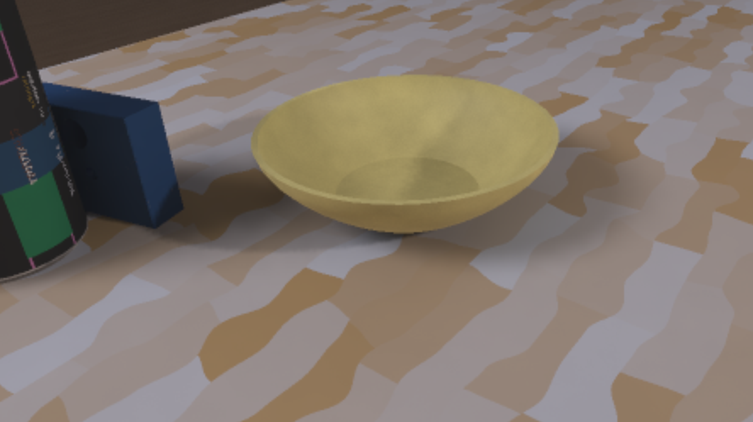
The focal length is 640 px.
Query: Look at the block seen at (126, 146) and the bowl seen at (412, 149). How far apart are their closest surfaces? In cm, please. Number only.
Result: 4.0
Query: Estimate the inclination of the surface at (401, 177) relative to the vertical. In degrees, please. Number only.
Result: 90
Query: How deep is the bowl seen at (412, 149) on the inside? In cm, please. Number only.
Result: 3.7
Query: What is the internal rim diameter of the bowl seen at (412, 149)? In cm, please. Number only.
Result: 14.7
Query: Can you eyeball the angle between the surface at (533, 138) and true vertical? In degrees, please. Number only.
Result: 37
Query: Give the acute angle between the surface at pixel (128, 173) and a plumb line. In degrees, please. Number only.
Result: 0
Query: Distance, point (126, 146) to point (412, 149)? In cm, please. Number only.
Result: 15.5
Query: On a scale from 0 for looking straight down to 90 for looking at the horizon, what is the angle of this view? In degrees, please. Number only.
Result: 58
